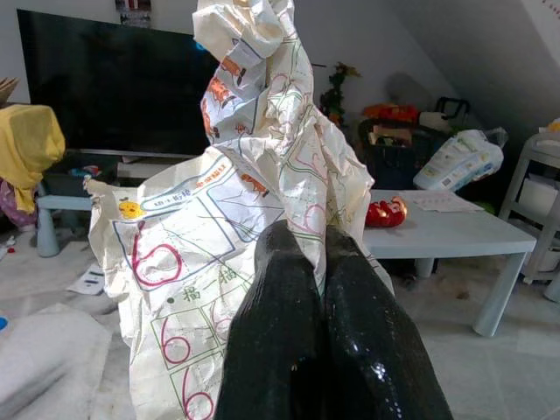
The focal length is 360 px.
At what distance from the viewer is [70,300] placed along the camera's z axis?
129.5cm

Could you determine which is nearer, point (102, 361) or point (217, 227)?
point (217, 227)

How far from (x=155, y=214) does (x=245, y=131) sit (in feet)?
0.177

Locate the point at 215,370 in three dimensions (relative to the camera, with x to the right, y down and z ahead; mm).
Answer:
(-19, 45, 99)

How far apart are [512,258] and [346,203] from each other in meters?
1.393

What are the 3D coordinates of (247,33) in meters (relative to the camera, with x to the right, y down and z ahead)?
(-0.010, -0.048, 0.099)

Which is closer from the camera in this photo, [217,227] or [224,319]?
[224,319]

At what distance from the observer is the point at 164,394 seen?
0.099 meters

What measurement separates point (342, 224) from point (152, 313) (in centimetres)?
7.1

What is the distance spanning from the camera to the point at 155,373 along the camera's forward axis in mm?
104

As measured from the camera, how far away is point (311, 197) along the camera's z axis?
0.078m

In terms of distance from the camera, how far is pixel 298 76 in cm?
9.4

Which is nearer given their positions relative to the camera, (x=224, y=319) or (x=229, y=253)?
(x=224, y=319)

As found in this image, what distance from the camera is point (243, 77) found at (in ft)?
0.360

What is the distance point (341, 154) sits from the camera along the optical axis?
0.103 m

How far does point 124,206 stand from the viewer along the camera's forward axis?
156mm

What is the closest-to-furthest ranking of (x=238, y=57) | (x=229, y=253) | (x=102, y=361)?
(x=238, y=57) < (x=229, y=253) < (x=102, y=361)

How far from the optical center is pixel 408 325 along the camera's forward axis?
0.068 metres

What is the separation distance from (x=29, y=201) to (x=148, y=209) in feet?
5.101

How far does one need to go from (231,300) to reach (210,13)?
0.086 metres

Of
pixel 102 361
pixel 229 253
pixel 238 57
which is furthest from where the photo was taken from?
pixel 102 361

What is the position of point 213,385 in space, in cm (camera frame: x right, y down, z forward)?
(-1.9, 4.8, 9.7)

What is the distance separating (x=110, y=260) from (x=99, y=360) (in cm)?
113.9
